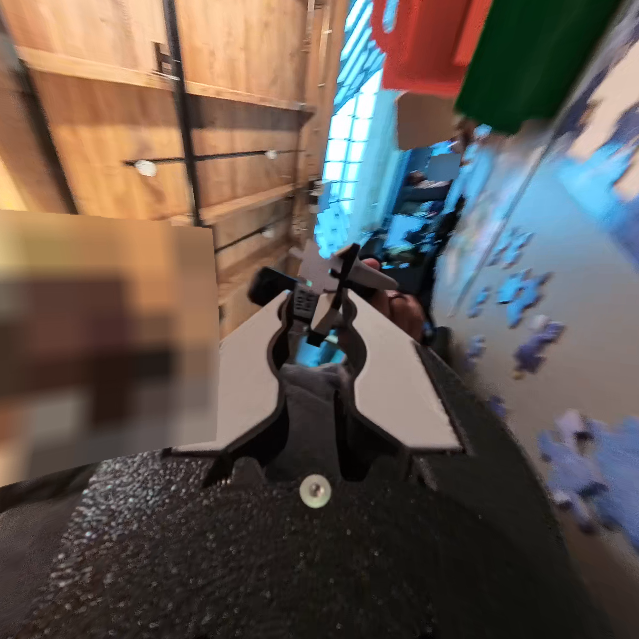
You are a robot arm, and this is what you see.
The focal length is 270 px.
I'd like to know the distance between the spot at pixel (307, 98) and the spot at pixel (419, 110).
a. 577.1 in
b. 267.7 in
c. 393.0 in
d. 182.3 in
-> d
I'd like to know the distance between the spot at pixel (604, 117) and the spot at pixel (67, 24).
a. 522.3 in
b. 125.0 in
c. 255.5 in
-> b
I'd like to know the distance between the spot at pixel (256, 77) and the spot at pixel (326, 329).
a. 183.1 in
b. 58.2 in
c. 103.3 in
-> a
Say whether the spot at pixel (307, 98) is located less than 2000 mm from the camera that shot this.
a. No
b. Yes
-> a
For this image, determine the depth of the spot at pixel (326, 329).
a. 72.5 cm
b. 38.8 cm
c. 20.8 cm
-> c
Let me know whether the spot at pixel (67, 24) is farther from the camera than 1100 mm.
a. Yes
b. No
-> a
